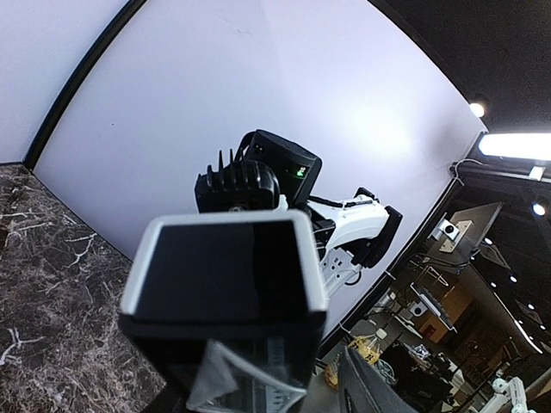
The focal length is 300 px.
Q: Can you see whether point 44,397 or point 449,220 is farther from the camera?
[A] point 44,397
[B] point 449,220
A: [B] point 449,220
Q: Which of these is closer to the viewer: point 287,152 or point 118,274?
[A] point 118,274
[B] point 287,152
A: [B] point 287,152
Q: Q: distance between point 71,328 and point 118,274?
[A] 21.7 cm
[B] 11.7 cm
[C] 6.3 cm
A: [A] 21.7 cm
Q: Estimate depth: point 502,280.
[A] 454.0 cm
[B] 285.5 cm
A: [A] 454.0 cm
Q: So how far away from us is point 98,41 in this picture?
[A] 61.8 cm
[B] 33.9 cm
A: [A] 61.8 cm
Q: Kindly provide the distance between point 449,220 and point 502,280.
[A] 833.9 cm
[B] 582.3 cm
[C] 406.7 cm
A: [B] 582.3 cm
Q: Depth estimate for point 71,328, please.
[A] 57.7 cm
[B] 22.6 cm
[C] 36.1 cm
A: [C] 36.1 cm
